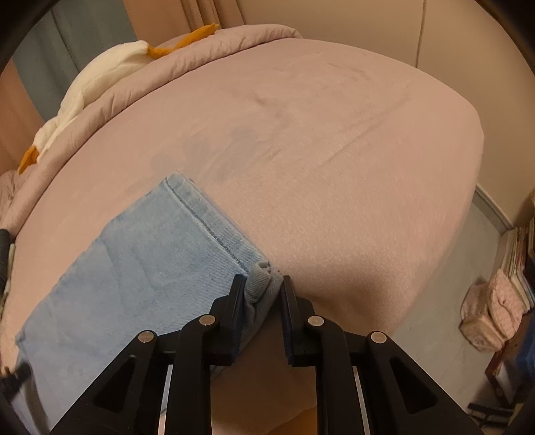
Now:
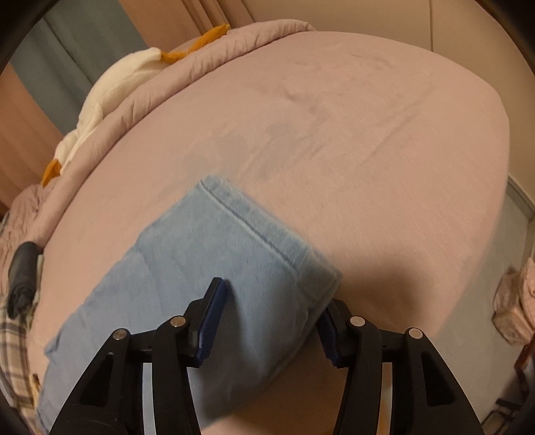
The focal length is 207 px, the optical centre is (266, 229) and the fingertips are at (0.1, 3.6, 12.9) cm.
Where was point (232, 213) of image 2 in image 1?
[190, 213]
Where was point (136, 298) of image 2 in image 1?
[99, 289]
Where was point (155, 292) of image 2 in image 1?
[116, 281]
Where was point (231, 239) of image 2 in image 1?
[187, 238]
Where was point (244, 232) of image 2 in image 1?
[201, 232]
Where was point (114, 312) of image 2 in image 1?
[79, 302]
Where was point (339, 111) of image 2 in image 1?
[303, 118]
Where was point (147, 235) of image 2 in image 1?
[111, 228]
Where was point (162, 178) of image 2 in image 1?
[131, 173]
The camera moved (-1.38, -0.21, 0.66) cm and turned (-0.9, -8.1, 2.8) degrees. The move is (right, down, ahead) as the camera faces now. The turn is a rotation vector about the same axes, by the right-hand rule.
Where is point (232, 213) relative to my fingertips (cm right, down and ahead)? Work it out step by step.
Same point in image 1: (190, 213)
Lens distortion: too large to triangulate
Estimated depth ≈ 14.7 cm
Right of the camera = (x - centre x) × depth / focal length = (232 - 266) × 14.7 / 207 = -2.4 cm
Down from the camera = (y - centre y) × depth / focal length = (213 - 229) × 14.7 / 207 = -1.1 cm
Offset = (right, down, depth) - fingertips = (-2.4, -1.1, 14.7) - (0.1, 3.6, 12.9) = (-2.5, -4.7, 1.8) cm
If I closed now, would that point be between the fingertips? no
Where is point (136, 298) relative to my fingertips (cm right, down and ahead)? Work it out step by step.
Same point in image 1: (99, 289)
Lens distortion: too large to triangulate
Estimated depth ≈ 13.9 cm
Right of the camera ≈ -10.7 cm
Down from the camera ≈ 5.6 cm
Offset = (right, down, depth) - fingertips = (-10.7, 5.6, 13.9) - (0.1, 3.6, 12.9) = (-10.8, 2.0, 1.0) cm
If I closed now, would that point be between the fingertips? no
